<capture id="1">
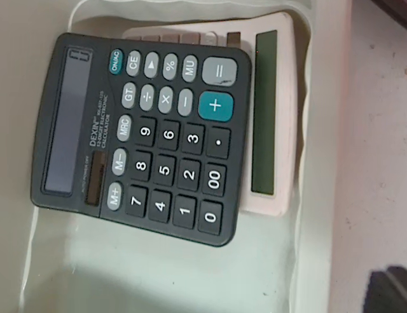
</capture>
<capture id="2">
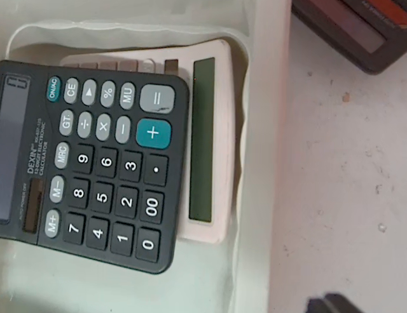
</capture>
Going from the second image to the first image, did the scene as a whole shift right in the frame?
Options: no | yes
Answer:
yes
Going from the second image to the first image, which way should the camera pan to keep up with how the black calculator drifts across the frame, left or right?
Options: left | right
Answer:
right
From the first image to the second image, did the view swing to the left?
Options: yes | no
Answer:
no
